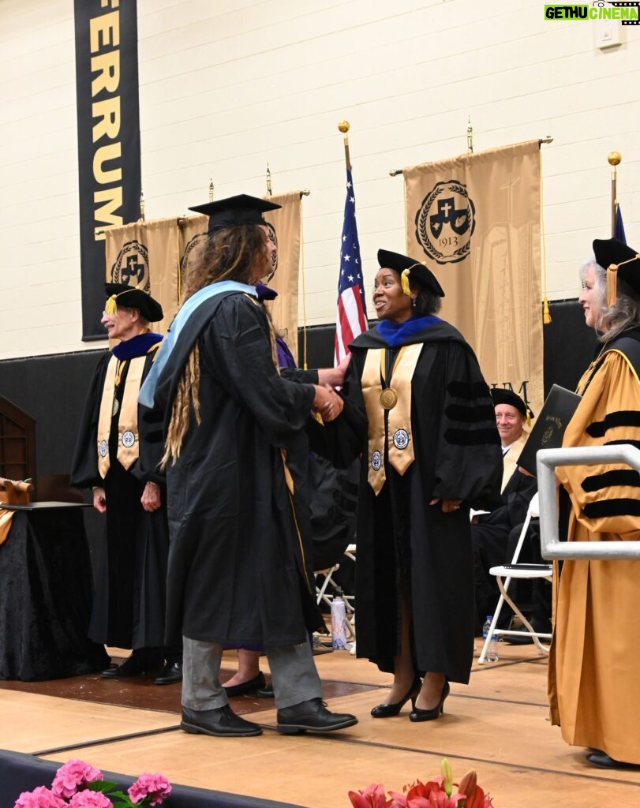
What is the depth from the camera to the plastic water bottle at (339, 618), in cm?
632.4
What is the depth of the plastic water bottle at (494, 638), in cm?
606.2
